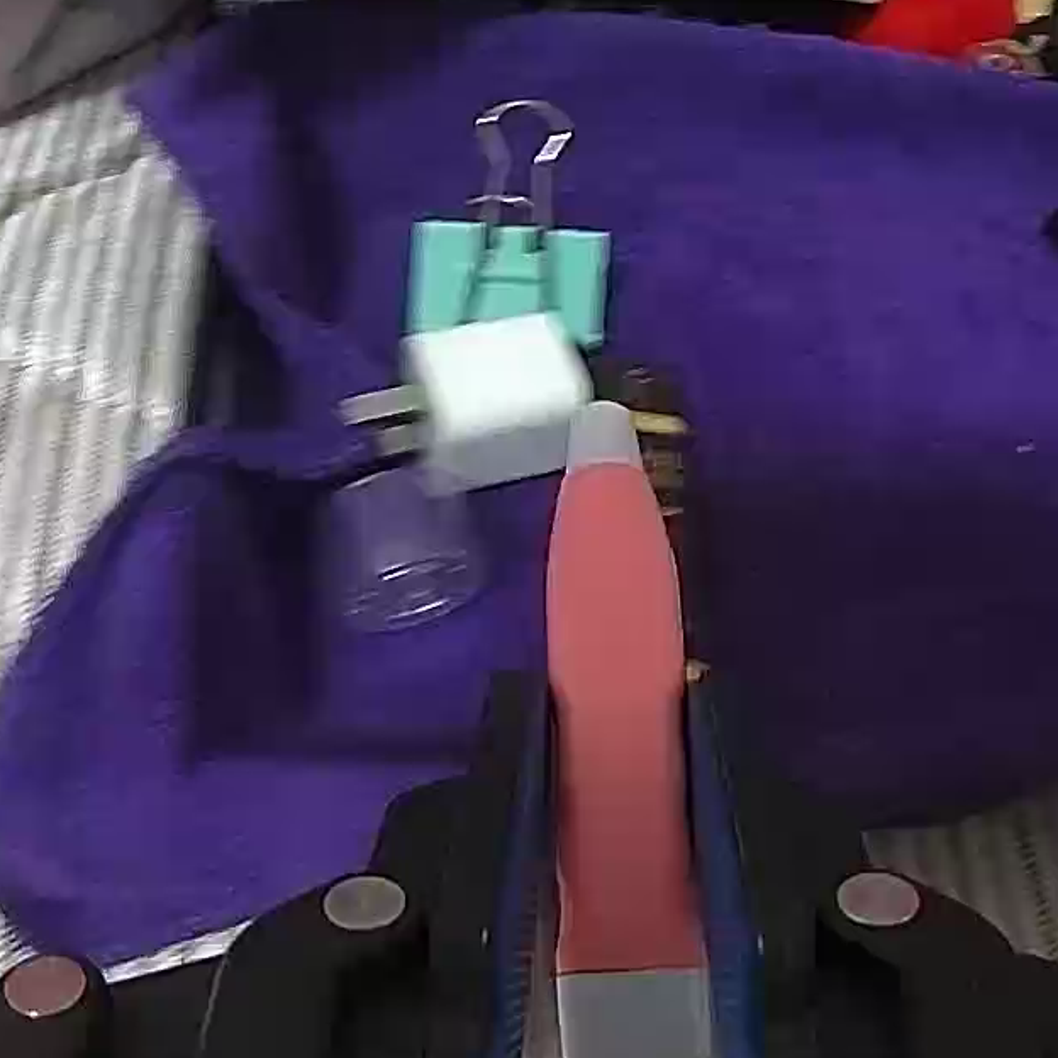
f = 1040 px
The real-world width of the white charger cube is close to 3 centimetres.
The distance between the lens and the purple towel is 22 centimetres.
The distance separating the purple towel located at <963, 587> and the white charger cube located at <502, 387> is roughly 11 centimetres.
